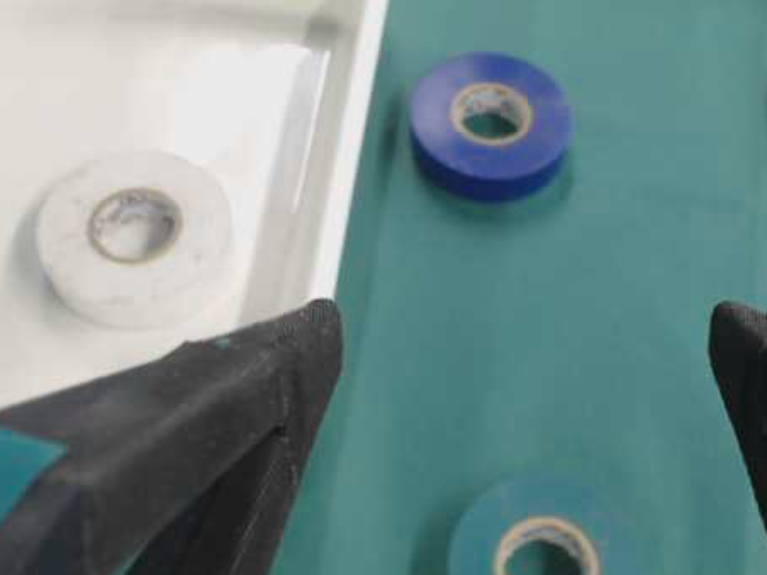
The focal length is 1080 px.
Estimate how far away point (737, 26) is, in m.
0.56
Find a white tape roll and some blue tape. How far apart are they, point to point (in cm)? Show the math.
White tape roll: at (133, 228), depth ≈ 45.3 cm
Blue tape: at (487, 168), depth ≈ 47.6 cm
Gap across the image ≈ 15.1 cm
Depth gap = 47.6 - 45.3 = 2.3 cm
Total distance = √(gap across the image² + depth gap²) = √(15.1² + 2.3²) = 15.3 cm
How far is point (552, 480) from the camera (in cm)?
40.6
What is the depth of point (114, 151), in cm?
47.9
